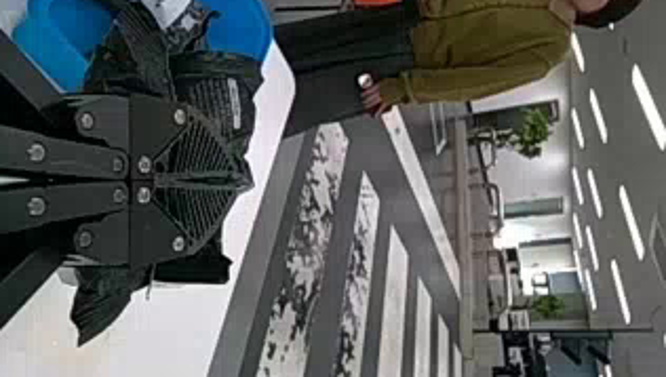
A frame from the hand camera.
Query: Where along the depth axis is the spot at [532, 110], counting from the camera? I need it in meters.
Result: About 8.15 m
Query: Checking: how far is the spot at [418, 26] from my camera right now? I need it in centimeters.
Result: About 149 cm
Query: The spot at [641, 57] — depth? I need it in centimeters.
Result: About 509 cm
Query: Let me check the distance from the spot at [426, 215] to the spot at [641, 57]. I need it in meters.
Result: About 3.22 m
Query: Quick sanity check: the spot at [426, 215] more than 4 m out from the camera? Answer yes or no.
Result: Yes
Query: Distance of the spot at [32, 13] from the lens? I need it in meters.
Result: About 0.41 m
